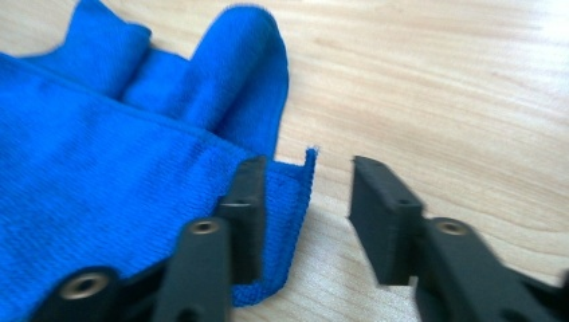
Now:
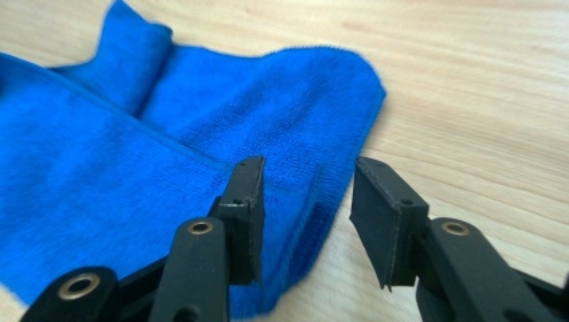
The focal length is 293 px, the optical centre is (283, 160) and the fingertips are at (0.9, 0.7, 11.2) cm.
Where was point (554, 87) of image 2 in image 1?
[513, 113]
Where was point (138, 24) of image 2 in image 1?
[114, 22]
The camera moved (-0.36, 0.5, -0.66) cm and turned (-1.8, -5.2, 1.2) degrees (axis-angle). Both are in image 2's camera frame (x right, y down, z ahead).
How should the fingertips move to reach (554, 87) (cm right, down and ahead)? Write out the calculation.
Same point in image 1: (513, 113)
Lens distortion: small
Corrected for the turn = (513, 113) rotated by (1.8, 5.2, -1.2) degrees = (560, 94)
Disparity in y = 94 − 87 = 7 px, too small to triangulate
Depth ≈ 15.3 cm
Right of the camera = (x − centre x) × depth / focal length = (554 − 283) × 15.3 / 293 = 14.2 cm
Down from the camera = (y − centre y) × depth / focal length = (87 − 160) × 15.3 / 293 = -3.8 cm
Offset = (right, down, depth) − fingertips = (14.2, -3.8, 15.3) − (0.9, 0.7, 11.2) = (13.3, -4.5, 4.1) cm
Between the fingers? no
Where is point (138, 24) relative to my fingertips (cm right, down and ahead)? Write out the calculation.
Same point in image 1: (114, 22)
Lens distortion: small
Corrected for the turn = (114, 22) rotated by (1.8, 5.2, -1.2) degrees = (143, 21)
Disparity in x = 143 − 138 = 5 px, too small to triangulate
Depth ≈ 23.4 cm
Right of the camera ≈ -11.7 cm
Down from the camera ≈ -11.0 cm
Offset = (right, down, depth) − fingertips = (-11.7, -11.0, 23.4) − (0.9, 0.7, 11.2) = (-12.6, -11.7, 12.2) cm
Between the fingers? no
